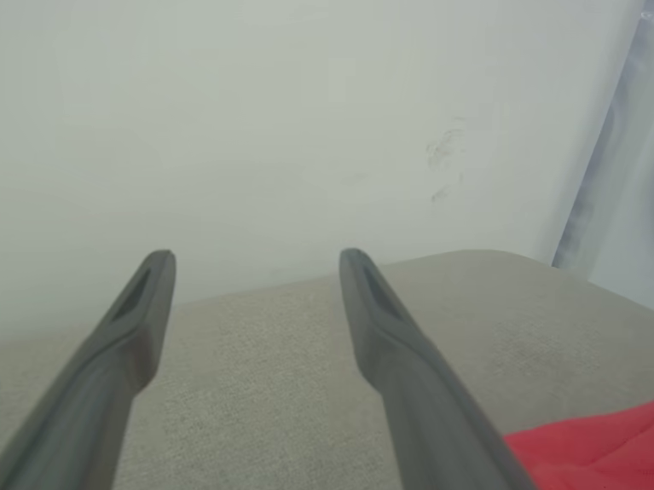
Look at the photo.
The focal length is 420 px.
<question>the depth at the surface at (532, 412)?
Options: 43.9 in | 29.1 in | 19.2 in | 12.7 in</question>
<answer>12.7 in</answer>
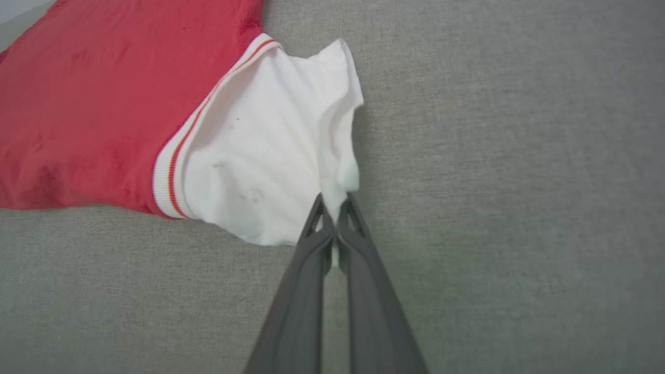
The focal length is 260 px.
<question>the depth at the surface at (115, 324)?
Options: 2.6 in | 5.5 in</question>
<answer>5.5 in</answer>
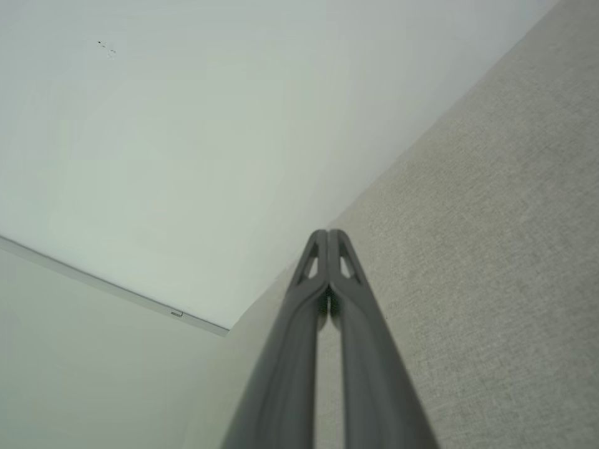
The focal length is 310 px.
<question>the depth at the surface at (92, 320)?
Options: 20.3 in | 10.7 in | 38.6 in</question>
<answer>38.6 in</answer>
